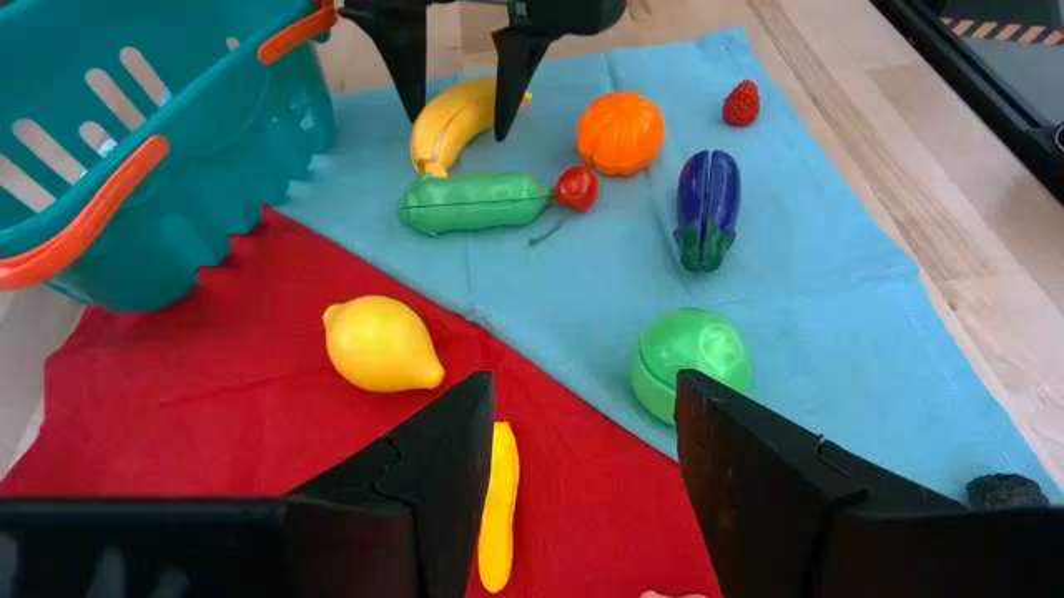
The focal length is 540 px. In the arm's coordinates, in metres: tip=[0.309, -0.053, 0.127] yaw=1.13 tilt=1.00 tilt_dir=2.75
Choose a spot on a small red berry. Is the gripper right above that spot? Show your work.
Small red berry: pixel (743, 100)
Where the gripper would land: (590, 547)
Offset right in the image ≈ 0.112 m
Offset up in the image ≈ 0.255 m
Image right, in the arm's axes = (cos(yaw), sin(yaw)) = (cos(1.13), sin(1.13)) = (0.427, 0.904)
Image up, in the arm's axes = (-sin(yaw), cos(yaw)) = (-0.904, 0.427)
Move = offset right × image right + offset up × image up = 0.112 × (0.427, 0.904) + 0.255 × (-0.904, 0.427) = (-0.183, 0.210) m
Target = tip + move = (0.309, -0.053) + (-0.183, 0.210) = (0.126, 0.157) m
Distance to move = √((-0.183)² + 0.210²) = 0.279 m
Lined up (within 0.02 m)? 0.279 ≥ 0.02, so no
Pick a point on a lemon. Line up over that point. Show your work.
Lemon: pixel (378, 341)
Where the gripper would land: (590, 547)
Offset right in the image ≈ -0.089 m
Offset up in the image ≈ 0.081 m
Image right, in the arm's axes = (cos(yaw), sin(yaw)) = (cos(1.13), sin(1.13)) = (0.427, 0.904)
Image up, in the arm's axes = (-sin(yaw), cos(yaw)) = (-0.904, 0.427)
Move = offset right × image right + offset up × image up = -0.089 × (0.427, 0.904) + 0.081 × (-0.904, 0.427) = (-0.111, -0.046) m
Target = tip + move = (0.309, -0.053) + (-0.111, -0.046) = (0.198, -0.099) m
Distance to move = √((-0.111)² + (-0.046)²) = 0.120 m
Lined up before moving (within 0.02 m)? 0.120 ≥ 0.02, so no
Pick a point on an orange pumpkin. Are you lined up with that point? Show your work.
Orange pumpkin: pixel (622, 125)
Where the gripper would land: (590, 547)
Offset right in the image ≈ 0.032 m
Offset up in the image ≈ 0.221 m
Image right, in the arm's axes = (cos(yaw), sin(yaw)) = (cos(1.13), sin(1.13)) = (0.427, 0.904)
Image up, in the arm's axes = (-sin(yaw), cos(yaw)) = (-0.904, 0.427)
Move = offset right × image right + offset up × image up = 0.032 × (0.427, 0.904) + 0.221 × (-0.904, 0.427) = (-0.186, 0.123) m
Target = tip + move = (0.309, -0.053) + (-0.186, 0.123) = (0.123, 0.070) m
Distance to move = √((-0.186)² + 0.123²) = 0.223 m
Lined up (within 0.02 m)? 0.223 ≥ 0.02, so no
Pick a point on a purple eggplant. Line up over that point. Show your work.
Purple eggplant: pixel (707, 193)
Where the gripper would land: (590, 547)
Offset right in the image ≈ 0.070 m
Offset up in the image ≈ 0.165 m
Image right, in the arm's axes = (cos(yaw), sin(yaw)) = (cos(1.13), sin(1.13)) = (0.427, 0.904)
Image up, in the arm's axes = (-sin(yaw), cos(yaw)) = (-0.904, 0.427)
Move = offset right × image right + offset up × image up = 0.070 × (0.427, 0.904) + 0.165 × (-0.904, 0.427) = (-0.119, 0.134) m
Target = tip + move = (0.309, -0.053) + (-0.119, 0.134) = (0.190, 0.081) m
Distance to move = √((-0.119)² + 0.134²) = 0.179 m
Lined up before moving (within 0.02 m)? 0.179 ≥ 0.02, so no
